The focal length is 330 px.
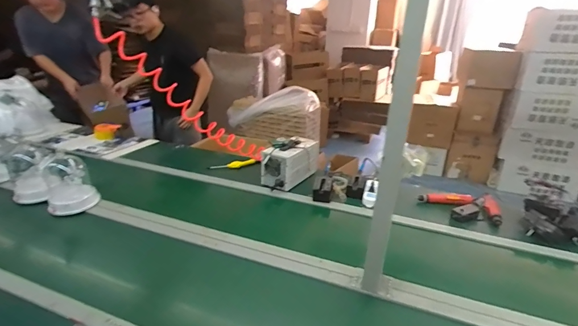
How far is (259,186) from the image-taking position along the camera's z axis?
4.576ft

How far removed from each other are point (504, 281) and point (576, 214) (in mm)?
316

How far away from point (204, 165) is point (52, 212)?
66.5 centimetres

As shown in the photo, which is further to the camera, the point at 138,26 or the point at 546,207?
the point at 138,26

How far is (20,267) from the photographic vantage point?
117.2cm

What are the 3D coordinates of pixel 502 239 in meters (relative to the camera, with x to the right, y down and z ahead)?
(0.731, 0.260, 1.139)

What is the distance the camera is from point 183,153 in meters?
1.786

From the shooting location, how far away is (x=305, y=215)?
1357mm

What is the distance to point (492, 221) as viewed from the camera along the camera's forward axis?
1.195 meters

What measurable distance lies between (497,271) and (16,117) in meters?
2.411

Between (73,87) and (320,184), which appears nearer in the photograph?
(320,184)

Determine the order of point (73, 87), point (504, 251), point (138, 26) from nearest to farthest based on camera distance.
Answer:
1. point (504, 251)
2. point (138, 26)
3. point (73, 87)

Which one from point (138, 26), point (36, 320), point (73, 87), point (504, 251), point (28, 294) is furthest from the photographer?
point (73, 87)

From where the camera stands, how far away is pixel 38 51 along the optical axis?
221.8 cm

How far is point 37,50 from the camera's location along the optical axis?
2.198 m

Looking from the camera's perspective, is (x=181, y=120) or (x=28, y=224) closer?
(x=28, y=224)

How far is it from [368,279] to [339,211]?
0.450 metres

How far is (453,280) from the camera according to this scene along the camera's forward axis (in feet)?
3.800

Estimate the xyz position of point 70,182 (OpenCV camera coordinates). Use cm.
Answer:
(-74.5, 6.7, 113.8)

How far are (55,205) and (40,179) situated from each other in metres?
0.211

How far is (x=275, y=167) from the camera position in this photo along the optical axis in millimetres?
1335

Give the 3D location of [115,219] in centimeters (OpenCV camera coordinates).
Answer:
(-59.8, 19.3, 115.0)

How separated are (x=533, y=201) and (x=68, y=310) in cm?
144.6
